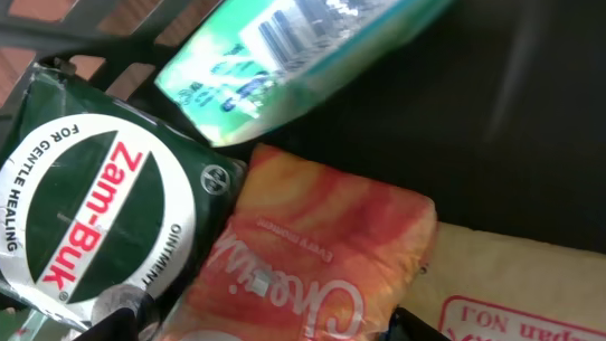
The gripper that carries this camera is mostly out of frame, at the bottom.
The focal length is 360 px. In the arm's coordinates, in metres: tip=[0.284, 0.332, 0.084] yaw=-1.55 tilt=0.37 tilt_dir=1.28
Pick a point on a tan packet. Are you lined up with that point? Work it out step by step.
Tan packet: at (522, 301)
Going straight down, the gripper lands at: (252, 328)
Offset right in the image ≈ 0.066 m
Offset up in the image ≈ 0.008 m
Image right, in the arm's axes = (cos(yaw), sin(yaw)) = (cos(-1.55), sin(-1.55)) = (0.021, -1.000)
Image up, in the arm's axes = (-sin(yaw), cos(yaw)) = (1.000, 0.021)
Move = offset right × image right + offset up × image up = 0.066 × (0.021, -1.000) + 0.008 × (1.000, 0.021) = (0.009, -0.066) m
Goal = tip + move = (0.284, 0.332) + (0.009, -0.066) = (0.293, 0.266) m
Length of the move = √(0.009² + (-0.066)²) = 0.067 m
Lined up (within 0.02 m)? 0.067 ≥ 0.02, so no
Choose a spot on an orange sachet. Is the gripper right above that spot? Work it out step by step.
Orange sachet: at (321, 277)
Going straight down, the gripper lands at: (252, 328)
Offset right in the image ≈ 0.017 m
Offset up in the image ≈ 0.019 m
Image right, in the arm's axes = (cos(yaw), sin(yaw)) = (cos(-1.55), sin(-1.55)) = (0.021, -1.000)
Image up, in the arm's axes = (-sin(yaw), cos(yaw)) = (1.000, 0.021)
Move = offset right × image right + offset up × image up = 0.017 × (0.021, -1.000) + 0.019 × (1.000, 0.021) = (0.019, -0.017) m
Goal = tip + move = (0.284, 0.332) + (0.019, -0.017) = (0.303, 0.315) m
Length of the move = √(0.019² + (-0.017)²) = 0.025 m
Lined up (within 0.02 m)? 0.025 ≥ 0.02, so no
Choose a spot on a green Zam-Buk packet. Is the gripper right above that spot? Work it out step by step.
Green Zam-Buk packet: at (87, 211)
Going straight down, the gripper lands at: (252, 328)
Offset right in the image ≈ -0.045 m
Offset up in the image ≈ 0.027 m
Image right, in the arm's axes = (cos(yaw), sin(yaw)) = (cos(-1.55), sin(-1.55)) = (0.021, -1.000)
Image up, in the arm's axes = (-sin(yaw), cos(yaw)) = (1.000, 0.021)
Move = offset right × image right + offset up × image up = -0.045 × (0.021, -1.000) + 0.027 × (1.000, 0.021) = (0.026, 0.046) m
Goal = tip + move = (0.284, 0.332) + (0.026, 0.046) = (0.310, 0.378) m
Length of the move = √(0.026² + 0.046²) = 0.053 m
Lined up (within 0.02 m)? 0.053 ≥ 0.02, so no
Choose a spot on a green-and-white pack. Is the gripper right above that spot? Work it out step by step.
Green-and-white pack: at (286, 55)
Going straight down, the gripper lands at: (252, 328)
Offset right in the image ≈ 0.002 m
Offset up in the image ≈ 0.067 m
Image right, in the arm's axes = (cos(yaw), sin(yaw)) = (cos(-1.55), sin(-1.55)) = (0.021, -1.000)
Image up, in the arm's axes = (-sin(yaw), cos(yaw)) = (1.000, 0.021)
Move = offset right × image right + offset up × image up = 0.002 × (0.021, -1.000) + 0.067 × (1.000, 0.021) = (0.067, -0.001) m
Goal = tip + move = (0.284, 0.332) + (0.067, -0.001) = (0.351, 0.331) m
Length of the move = √(0.067² + (-0.001)²) = 0.067 m
Lined up (within 0.02 m)? 0.067 ≥ 0.02, so no
